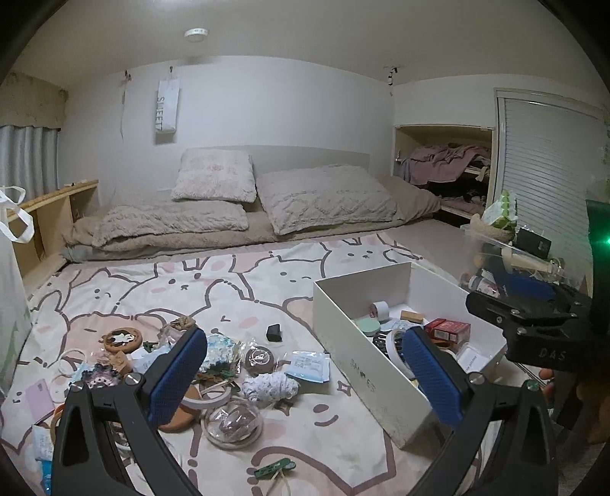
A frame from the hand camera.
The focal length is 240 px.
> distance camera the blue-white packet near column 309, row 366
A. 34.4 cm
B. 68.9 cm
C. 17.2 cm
A
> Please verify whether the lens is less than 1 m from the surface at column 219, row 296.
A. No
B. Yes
B
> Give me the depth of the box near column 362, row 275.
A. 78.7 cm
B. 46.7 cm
B
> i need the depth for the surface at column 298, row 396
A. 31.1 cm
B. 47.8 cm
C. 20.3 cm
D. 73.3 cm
A
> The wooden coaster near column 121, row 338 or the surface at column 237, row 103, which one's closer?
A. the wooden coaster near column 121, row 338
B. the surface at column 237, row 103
A
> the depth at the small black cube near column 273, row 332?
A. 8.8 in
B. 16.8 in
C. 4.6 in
B
